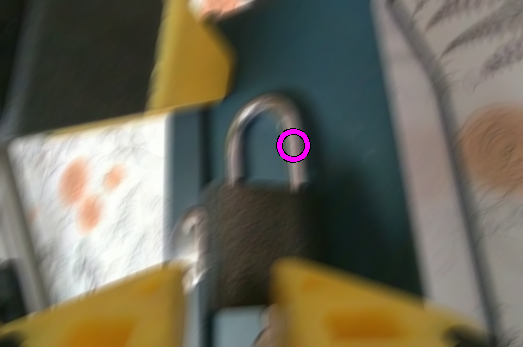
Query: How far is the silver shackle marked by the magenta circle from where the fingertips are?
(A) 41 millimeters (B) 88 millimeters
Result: A
